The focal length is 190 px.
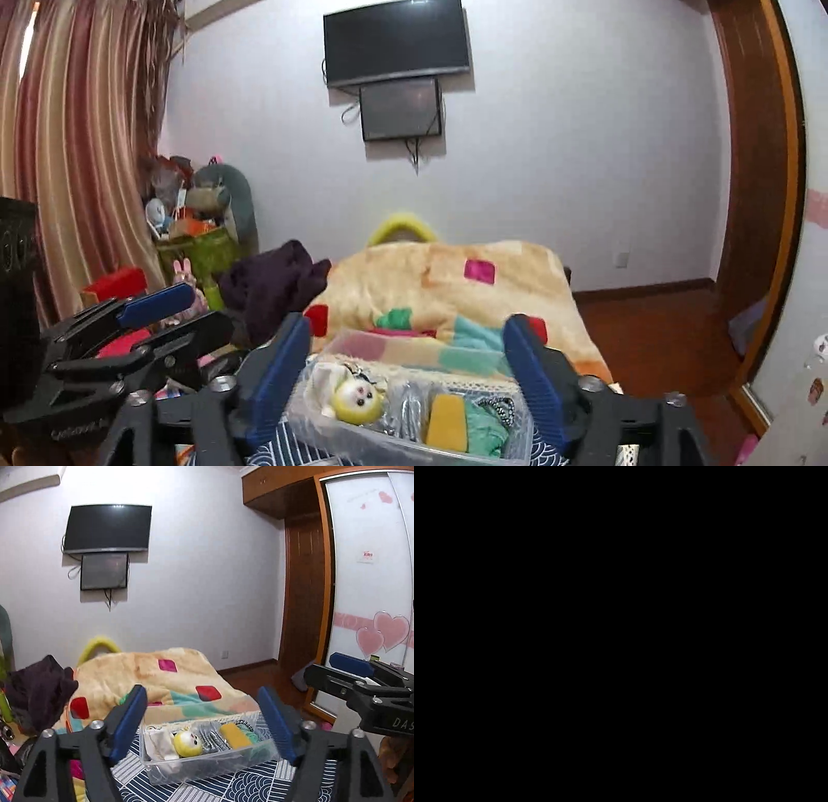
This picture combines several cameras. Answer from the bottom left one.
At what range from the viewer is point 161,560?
150.9cm

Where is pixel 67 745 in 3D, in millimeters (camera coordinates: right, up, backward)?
(-70, -56, -61)

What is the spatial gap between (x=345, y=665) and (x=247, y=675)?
203.0cm

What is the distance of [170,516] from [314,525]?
163.1cm

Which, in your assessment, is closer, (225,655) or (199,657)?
(199,657)

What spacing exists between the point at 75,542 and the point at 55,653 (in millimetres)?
922

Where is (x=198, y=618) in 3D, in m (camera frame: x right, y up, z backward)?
(-0.081, 0.151, -1.810)

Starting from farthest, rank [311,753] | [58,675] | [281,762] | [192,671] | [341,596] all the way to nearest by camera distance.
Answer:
[341,596] > [192,671] > [58,675] > [281,762] > [311,753]

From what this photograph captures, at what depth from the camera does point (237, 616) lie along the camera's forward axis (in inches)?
80.38

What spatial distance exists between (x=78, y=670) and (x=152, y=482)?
66.60 inches

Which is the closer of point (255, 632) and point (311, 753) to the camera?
point (311, 753)

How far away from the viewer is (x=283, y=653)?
7.673ft

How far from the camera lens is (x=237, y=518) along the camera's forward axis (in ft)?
5.845

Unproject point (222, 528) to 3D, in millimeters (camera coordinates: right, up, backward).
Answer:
(170, 1106, -1727)

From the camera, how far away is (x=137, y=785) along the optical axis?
216 millimetres

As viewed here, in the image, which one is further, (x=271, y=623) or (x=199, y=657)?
(x=271, y=623)

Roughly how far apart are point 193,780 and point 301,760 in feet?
0.887

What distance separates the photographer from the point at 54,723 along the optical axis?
453mm

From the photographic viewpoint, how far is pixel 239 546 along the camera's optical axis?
1867mm

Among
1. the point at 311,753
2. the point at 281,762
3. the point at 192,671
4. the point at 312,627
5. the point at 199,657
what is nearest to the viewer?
the point at 311,753

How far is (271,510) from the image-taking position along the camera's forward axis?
1.832m

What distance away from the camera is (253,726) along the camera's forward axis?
1.314 ft

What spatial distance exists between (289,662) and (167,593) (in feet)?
5.701
